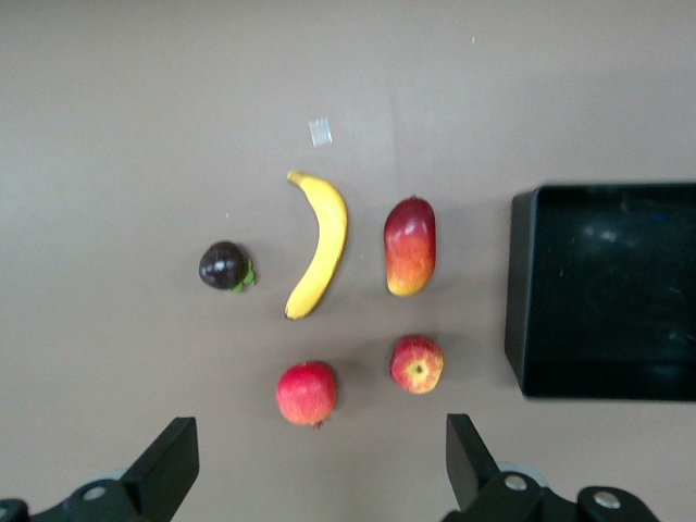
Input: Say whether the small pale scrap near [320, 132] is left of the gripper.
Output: Yes
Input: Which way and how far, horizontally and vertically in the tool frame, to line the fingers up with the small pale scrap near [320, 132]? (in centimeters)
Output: The sideways and vertical offset from the gripper's axis to the small pale scrap near [320, 132] is 3.0 cm left and 19.8 cm up.
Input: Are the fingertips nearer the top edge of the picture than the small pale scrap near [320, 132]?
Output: No.
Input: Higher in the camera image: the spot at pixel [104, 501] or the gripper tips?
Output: The gripper tips are higher in the camera image.
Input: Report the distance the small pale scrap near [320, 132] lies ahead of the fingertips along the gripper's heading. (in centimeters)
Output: Along where the gripper points, the separation between its tips and the small pale scrap near [320, 132] is 38.5 cm.
